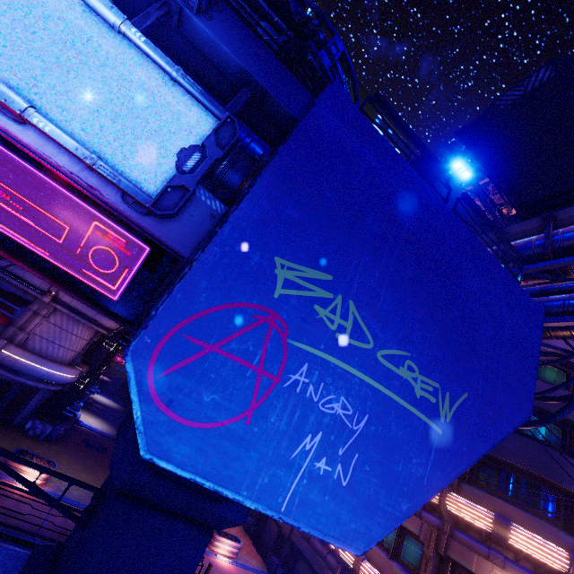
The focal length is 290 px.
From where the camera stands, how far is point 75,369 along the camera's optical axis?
69.3 feet

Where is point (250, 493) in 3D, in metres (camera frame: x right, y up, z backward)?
(-0.41, -2.33, -3.23)

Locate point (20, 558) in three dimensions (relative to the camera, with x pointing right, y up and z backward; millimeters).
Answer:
(-10023, -10192, -10781)

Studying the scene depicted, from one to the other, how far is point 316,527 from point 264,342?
7.69 feet

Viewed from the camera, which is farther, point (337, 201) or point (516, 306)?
point (516, 306)

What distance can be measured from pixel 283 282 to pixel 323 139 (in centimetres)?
255

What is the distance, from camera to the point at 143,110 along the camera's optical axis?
10.9 ft

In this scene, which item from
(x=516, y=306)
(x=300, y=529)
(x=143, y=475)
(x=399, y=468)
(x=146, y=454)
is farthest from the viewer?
(x=516, y=306)

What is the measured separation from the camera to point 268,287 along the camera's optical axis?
378cm

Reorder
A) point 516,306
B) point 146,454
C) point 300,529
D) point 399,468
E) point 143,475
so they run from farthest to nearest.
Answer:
point 516,306, point 143,475, point 399,468, point 300,529, point 146,454

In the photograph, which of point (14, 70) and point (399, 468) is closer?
point (14, 70)

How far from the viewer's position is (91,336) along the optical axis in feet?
72.5

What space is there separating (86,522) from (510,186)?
50.6 ft

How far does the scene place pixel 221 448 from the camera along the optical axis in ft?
10.4

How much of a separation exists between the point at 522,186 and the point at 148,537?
47.9 ft

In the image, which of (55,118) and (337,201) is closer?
(55,118)

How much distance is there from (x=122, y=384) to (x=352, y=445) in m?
66.3

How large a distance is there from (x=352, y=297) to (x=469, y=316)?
2.94 meters

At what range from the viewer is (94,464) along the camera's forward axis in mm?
20500

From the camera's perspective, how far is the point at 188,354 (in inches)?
125

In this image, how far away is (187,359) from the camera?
10.4 ft

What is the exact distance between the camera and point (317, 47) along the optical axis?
12469mm

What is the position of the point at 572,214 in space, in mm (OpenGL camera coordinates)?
(9704, 2453, -9750)
